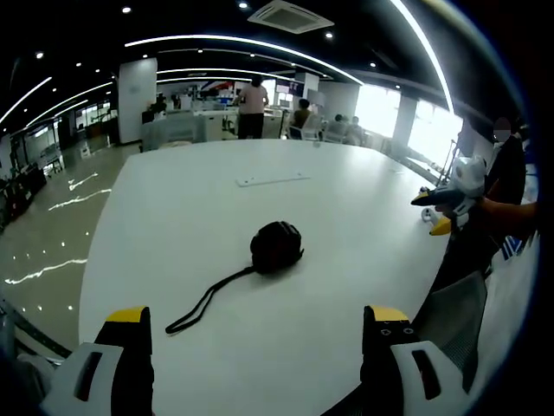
Of the tape measure at pixel (275, 245) and the spot at (206, 181), which sits deeper in the scene?
the spot at (206, 181)
Who's closer to the camera, the spot at (330, 370) or the spot at (279, 177)?
the spot at (330, 370)
Is the spot at (221, 118) farther from the camera than the spot at (396, 110), or is it the other way around?
the spot at (396, 110)
How far does the spot at (348, 125) lie from the point of view of this shot?
about 265.5 cm
Where along the depth axis is the spot at (402, 165), counting from the camera?
about 118.0 cm
Estimate the distance that separates the spot at (348, 125) and the tape measure at pixel (275, 245).
about 316.5 cm
